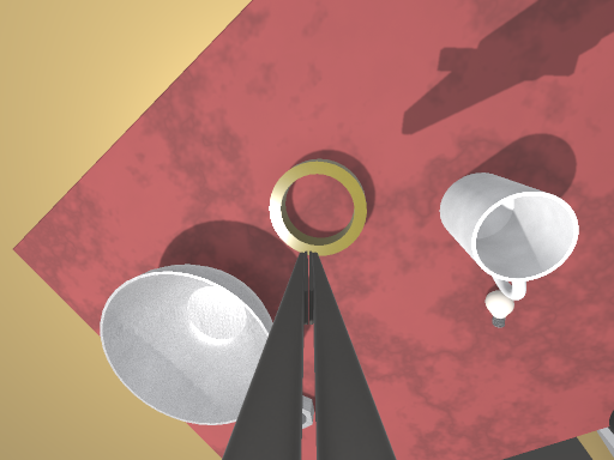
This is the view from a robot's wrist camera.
distance camera to the bulb located at column 499, row 307:
12.4 in.
the spot at column 41, row 20 camera range:
40.4 in.
range to the bowl located at column 186, row 340:
16.0 in.
far object the spot at column 452, row 212 vs the spot at column 121, row 102:
The spot at column 121, row 102.
the mug located at column 510, row 229 observed depth:
11.7 in.
